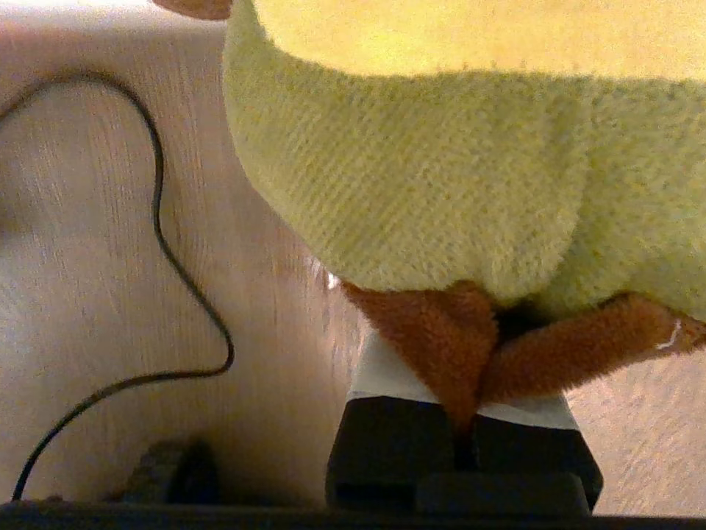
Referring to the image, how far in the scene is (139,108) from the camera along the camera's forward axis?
0.548m

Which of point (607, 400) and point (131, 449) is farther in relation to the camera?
point (131, 449)

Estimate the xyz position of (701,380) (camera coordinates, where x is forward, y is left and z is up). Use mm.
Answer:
(555, -439, -145)

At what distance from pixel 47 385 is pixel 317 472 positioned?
1.268ft

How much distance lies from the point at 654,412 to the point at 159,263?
655 millimetres

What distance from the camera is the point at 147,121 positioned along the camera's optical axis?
1.808ft

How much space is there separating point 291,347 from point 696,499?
0.590 meters

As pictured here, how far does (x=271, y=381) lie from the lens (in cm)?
62.9

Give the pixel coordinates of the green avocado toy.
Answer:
(510, 170)

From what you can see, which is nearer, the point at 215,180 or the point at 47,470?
the point at 215,180

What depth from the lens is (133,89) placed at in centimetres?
54.2

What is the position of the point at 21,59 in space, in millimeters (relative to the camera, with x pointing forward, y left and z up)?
(550, 364, 227)

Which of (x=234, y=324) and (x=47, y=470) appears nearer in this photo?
(x=234, y=324)

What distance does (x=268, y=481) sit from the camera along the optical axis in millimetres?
677

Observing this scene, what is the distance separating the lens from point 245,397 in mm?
641

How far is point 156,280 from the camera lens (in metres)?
0.608

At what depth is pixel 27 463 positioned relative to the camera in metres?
0.720
